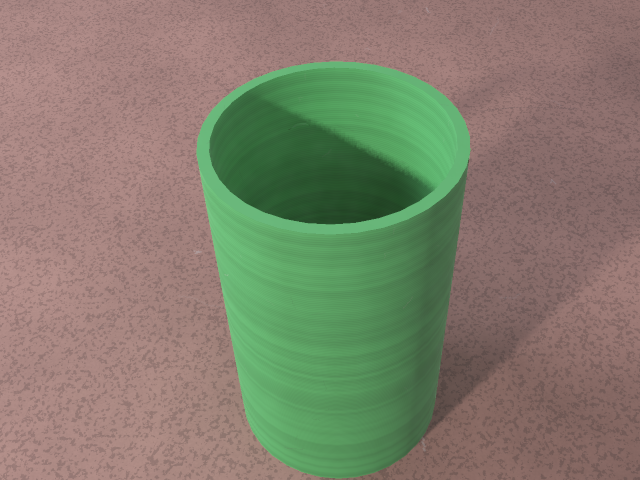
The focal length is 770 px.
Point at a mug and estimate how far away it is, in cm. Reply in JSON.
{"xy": [336, 289], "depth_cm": 17.5}
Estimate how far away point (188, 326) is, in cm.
28.3
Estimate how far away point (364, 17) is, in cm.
43.2
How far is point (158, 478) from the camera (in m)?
0.24
